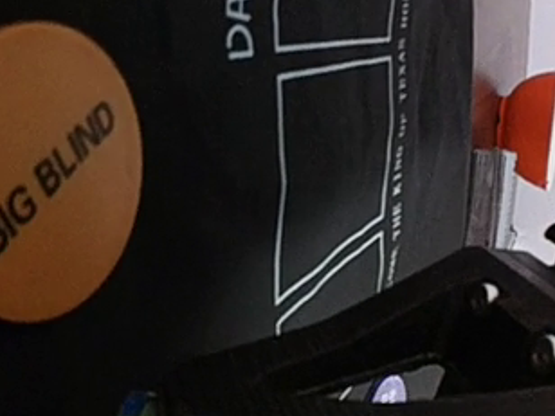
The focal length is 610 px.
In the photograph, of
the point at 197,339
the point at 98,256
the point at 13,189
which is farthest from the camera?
the point at 197,339

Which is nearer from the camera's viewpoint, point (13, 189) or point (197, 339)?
point (13, 189)

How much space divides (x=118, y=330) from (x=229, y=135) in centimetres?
5.6

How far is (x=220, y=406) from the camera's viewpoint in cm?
8.6

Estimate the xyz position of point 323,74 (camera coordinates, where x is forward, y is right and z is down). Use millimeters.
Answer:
(191, 15, -43)

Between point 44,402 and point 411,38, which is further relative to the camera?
point 411,38

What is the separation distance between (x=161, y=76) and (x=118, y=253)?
37mm

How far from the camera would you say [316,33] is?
182mm

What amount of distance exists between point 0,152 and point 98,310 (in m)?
0.042

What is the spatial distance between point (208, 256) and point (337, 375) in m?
0.053

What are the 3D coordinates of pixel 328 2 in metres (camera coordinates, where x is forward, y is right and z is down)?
(0.186, 0.017, -0.066)

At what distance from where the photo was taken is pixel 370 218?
0.826ft

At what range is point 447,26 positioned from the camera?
1.016 feet

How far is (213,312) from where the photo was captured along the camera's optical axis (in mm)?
156

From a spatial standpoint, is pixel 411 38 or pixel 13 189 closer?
pixel 13 189

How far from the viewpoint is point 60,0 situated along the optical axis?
3.69 inches

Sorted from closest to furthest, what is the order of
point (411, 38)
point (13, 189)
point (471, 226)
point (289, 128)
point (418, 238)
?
point (13, 189) → point (289, 128) → point (411, 38) → point (418, 238) → point (471, 226)

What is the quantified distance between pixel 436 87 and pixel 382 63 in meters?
0.078

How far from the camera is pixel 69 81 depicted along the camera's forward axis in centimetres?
9.6

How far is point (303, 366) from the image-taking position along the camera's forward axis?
0.336 ft

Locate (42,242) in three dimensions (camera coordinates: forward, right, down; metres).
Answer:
(0.098, -0.040, 0.006)

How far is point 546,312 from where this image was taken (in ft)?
0.361
